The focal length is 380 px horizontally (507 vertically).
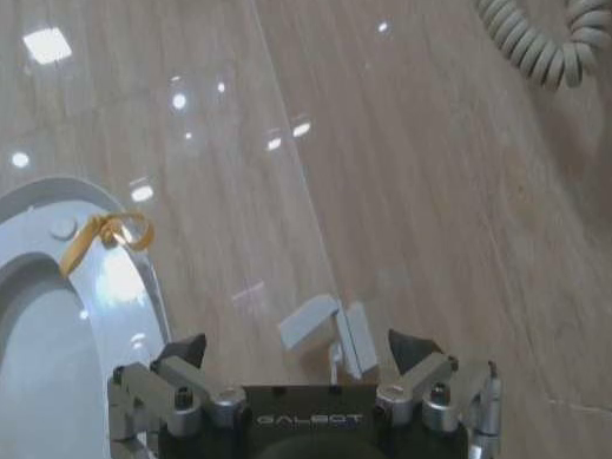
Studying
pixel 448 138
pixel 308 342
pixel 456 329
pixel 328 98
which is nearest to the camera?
pixel 448 138

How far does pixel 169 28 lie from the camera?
3.007 feet

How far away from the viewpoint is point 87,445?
469mm

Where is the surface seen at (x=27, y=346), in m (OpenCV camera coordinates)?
(-0.397, 0.125, 0.515)

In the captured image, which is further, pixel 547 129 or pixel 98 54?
pixel 98 54

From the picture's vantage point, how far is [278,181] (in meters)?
0.89

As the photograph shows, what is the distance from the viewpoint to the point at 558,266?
281 millimetres

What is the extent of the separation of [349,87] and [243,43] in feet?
1.56

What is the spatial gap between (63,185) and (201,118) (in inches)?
14.29

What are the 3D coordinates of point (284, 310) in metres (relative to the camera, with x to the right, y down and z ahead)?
(-0.046, 0.132, 0.820)

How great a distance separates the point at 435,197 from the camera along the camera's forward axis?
414mm

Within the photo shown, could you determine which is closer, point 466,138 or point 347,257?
point 466,138

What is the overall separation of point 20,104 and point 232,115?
1.597ft

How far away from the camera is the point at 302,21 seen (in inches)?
27.41

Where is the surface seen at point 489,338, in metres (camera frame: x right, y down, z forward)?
(0.178, 0.079, 0.376)

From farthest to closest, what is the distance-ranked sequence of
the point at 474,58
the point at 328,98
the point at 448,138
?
the point at 328,98
the point at 448,138
the point at 474,58

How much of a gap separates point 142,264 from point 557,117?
0.46m

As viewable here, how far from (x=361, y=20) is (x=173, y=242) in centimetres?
54.4

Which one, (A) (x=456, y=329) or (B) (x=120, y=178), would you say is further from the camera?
(B) (x=120, y=178)

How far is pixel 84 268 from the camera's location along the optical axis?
50.0 centimetres

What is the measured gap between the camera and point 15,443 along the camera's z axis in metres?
0.48

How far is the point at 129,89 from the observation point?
2.875 feet

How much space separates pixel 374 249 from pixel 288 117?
1.388ft
